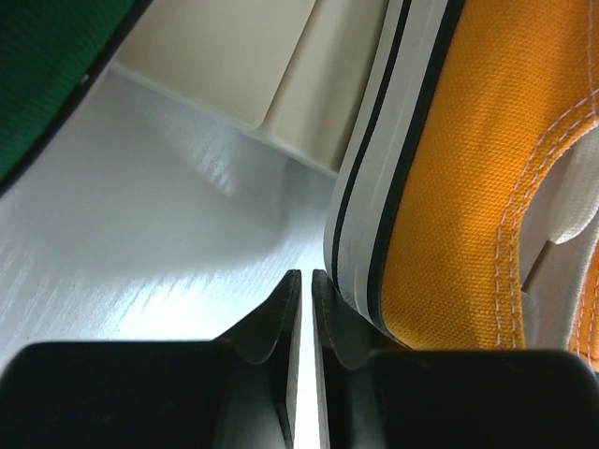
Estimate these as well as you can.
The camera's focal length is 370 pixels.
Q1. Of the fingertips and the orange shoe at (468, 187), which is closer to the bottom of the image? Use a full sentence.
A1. The fingertips are nearer the bottom of the image than the orange shoe at (468, 187).

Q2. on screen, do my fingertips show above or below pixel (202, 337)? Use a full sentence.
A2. In the 2D image, the fingertips are above pixel (202, 337).

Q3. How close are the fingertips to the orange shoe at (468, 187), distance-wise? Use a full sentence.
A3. The separation between the fingertips and the orange shoe at (468, 187) measures 0.077 metres.

